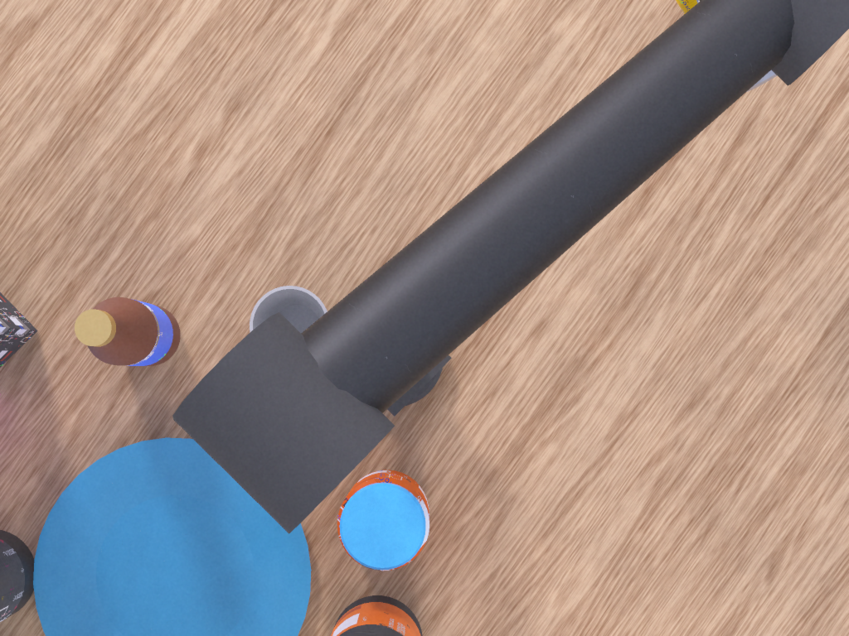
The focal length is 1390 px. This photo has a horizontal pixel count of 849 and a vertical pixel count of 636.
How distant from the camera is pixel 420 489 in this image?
132.0 cm

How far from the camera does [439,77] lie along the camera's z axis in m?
1.363

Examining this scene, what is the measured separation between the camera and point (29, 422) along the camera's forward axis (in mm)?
1349

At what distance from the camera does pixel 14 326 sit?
128.0 centimetres

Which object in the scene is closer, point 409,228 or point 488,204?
point 488,204

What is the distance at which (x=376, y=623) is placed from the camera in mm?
1194

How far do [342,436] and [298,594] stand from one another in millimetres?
726

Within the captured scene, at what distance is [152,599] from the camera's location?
1339 millimetres

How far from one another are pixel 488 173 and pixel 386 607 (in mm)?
428

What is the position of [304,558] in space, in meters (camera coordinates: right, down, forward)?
(-0.114, 0.230, 1.325)

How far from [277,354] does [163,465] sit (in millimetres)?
730

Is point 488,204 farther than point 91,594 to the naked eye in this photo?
No

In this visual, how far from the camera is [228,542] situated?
1341 mm

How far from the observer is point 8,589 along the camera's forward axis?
4.111 feet

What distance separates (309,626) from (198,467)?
0.616 feet

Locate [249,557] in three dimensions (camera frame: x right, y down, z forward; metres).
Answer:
(-0.169, 0.232, 1.340)

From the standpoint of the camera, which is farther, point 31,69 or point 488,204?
point 31,69
